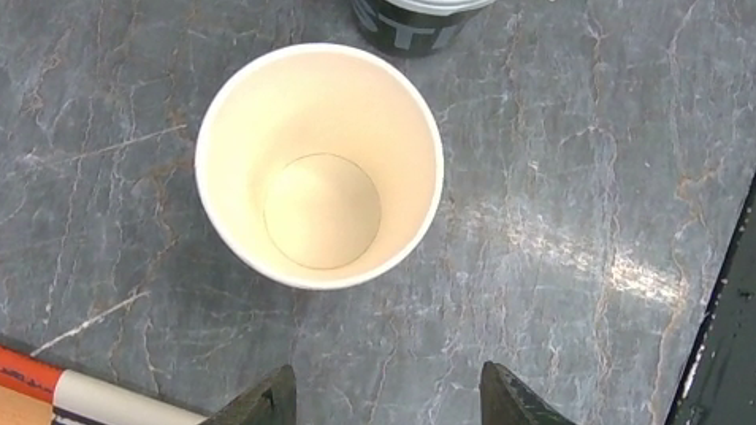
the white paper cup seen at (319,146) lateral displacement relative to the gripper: 4 centimeters to the left
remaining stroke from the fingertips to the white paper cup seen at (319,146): 18 centimeters
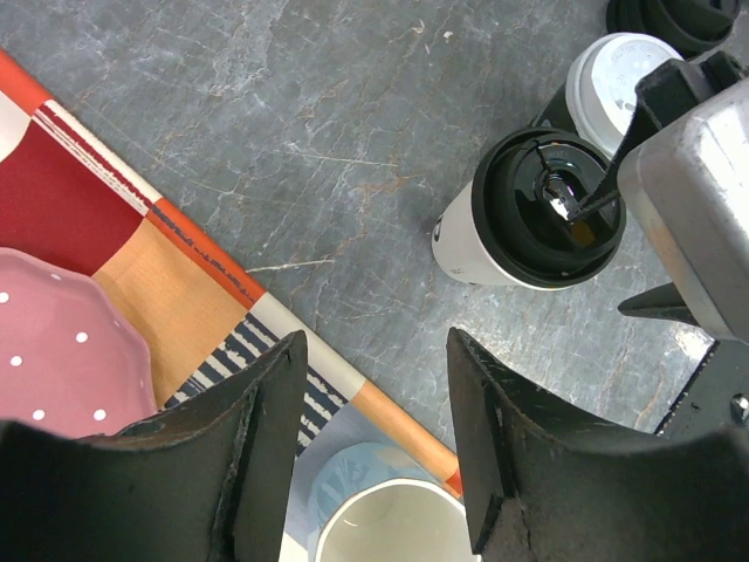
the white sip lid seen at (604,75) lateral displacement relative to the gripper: 14 centimeters to the right
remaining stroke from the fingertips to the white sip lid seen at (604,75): 19 centimeters
